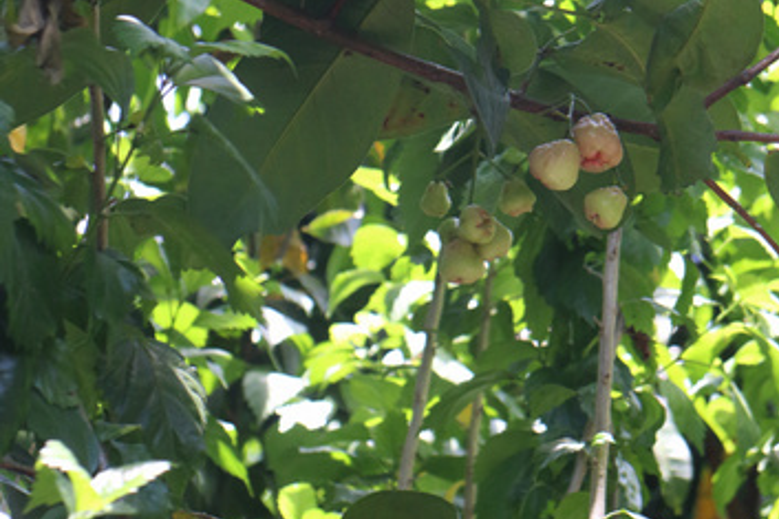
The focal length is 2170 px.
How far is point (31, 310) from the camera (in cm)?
145.8
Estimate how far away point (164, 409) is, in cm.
163.3
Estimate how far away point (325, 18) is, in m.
1.642
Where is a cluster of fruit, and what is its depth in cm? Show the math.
Pixel: (588, 157)
Edge pixels: (572, 129), (614, 228)
Size in the image = √((614 - 572)² + (228 - 129)²) = 108 px
Physical size ≈ 8.2 cm
Distance = focal length · physical size / size in the image = 2170 · 8.2 / 108 = 164.8 cm
